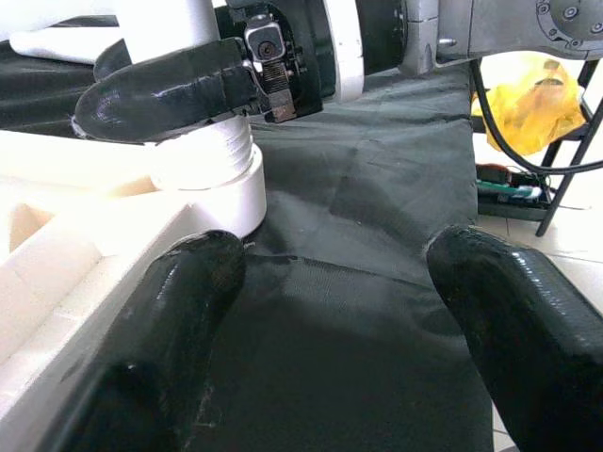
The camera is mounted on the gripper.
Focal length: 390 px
Input: Could you estimate how far the yellow bag near (537, 94) is from the camera?
Output: Roughly 740 millimeters
Input: Seen from the camera, which is farther off, the surface at (345, 430) or the surface at (338, 328)?
Output: The surface at (338, 328)
Input: I want to know how far the surface at (317, 438) is from the camera.
Output: Roughly 123 millimeters
